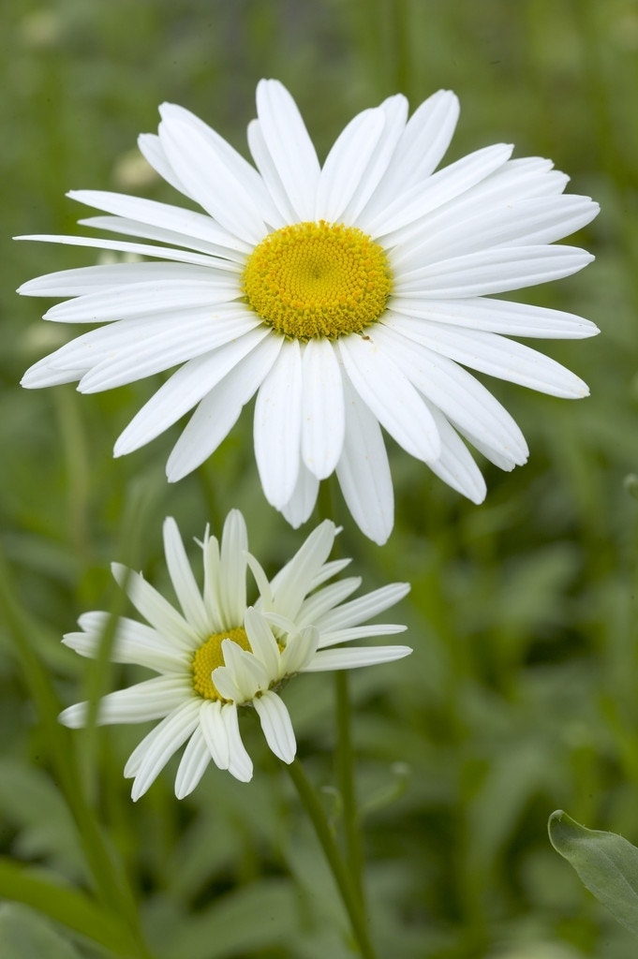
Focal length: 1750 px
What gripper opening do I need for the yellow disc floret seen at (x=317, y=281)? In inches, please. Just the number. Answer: 0.9
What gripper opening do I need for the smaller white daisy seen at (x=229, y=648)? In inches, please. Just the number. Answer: 2.0
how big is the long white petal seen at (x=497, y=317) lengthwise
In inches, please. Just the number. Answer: 1.2
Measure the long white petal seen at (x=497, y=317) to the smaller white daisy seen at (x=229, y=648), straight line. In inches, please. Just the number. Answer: 2.5
